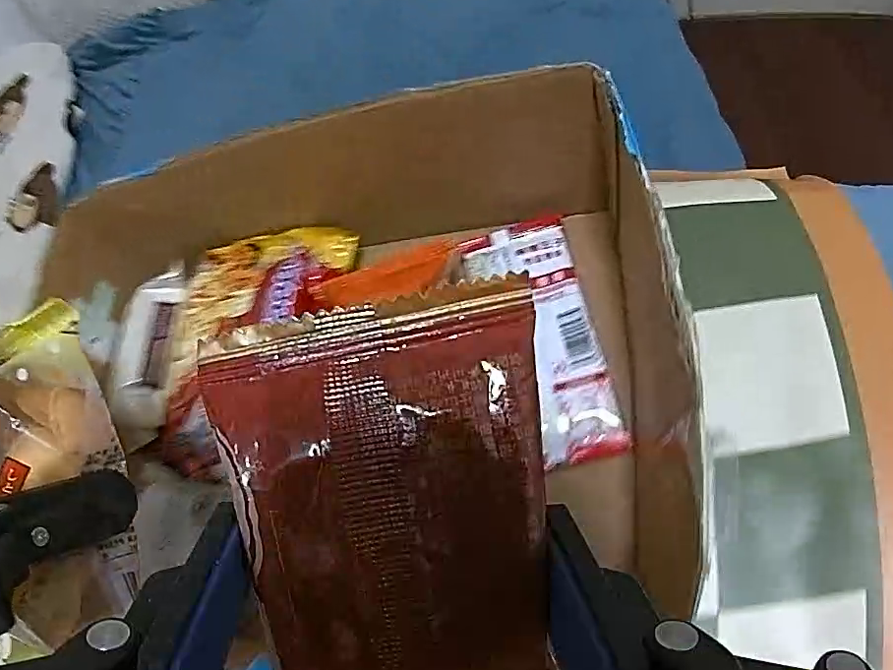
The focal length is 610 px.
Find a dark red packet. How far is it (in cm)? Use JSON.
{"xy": [381, 440], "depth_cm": 10.2}
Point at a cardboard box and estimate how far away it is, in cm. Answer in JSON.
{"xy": [473, 155], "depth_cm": 29.3}
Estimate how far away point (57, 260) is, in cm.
33.6
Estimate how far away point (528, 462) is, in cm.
10.4
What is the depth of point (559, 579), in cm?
9.7
